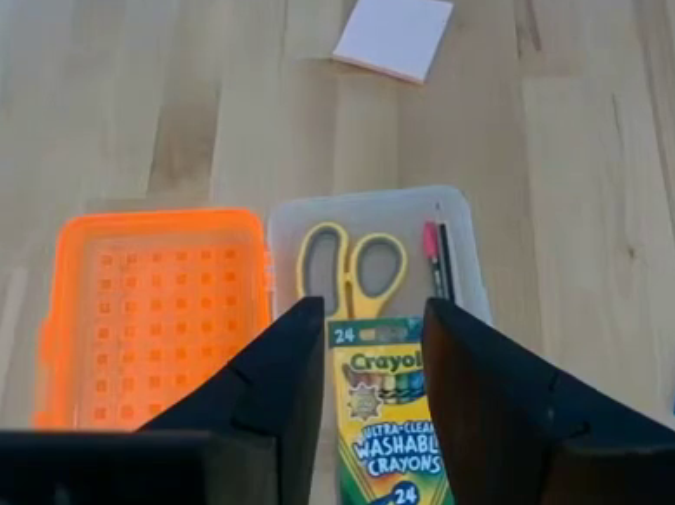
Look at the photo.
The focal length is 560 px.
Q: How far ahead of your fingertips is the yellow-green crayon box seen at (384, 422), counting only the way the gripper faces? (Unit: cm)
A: roughly 16.5 centimetres
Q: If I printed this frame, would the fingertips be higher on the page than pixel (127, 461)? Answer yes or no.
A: yes
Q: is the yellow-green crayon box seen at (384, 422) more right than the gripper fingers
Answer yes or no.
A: yes
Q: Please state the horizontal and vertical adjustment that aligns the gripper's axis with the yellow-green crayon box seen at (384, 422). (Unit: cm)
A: right by 2.3 centimetres and down by 15.6 centimetres
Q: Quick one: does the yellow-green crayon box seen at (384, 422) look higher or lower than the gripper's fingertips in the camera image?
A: lower
